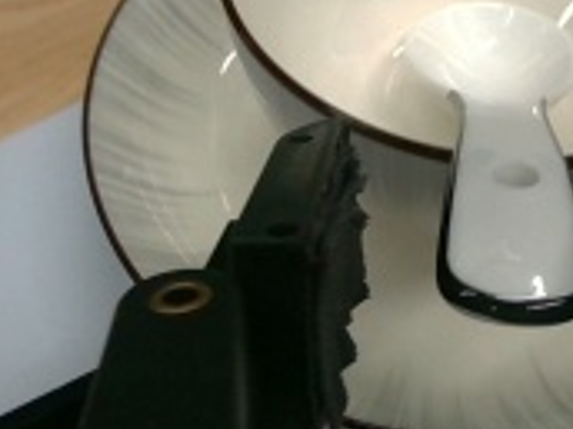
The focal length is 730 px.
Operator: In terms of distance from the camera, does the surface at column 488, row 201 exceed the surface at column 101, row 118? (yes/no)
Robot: no
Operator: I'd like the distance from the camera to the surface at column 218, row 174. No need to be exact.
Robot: Looks like 18 cm.
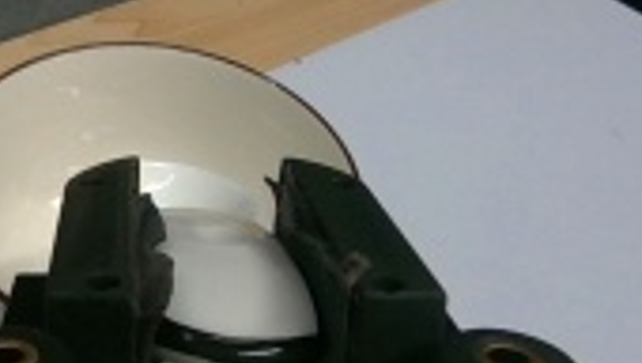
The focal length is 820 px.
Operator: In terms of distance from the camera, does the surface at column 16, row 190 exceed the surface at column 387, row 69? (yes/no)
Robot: no
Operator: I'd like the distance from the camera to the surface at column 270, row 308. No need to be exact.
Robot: Looks like 9 cm.
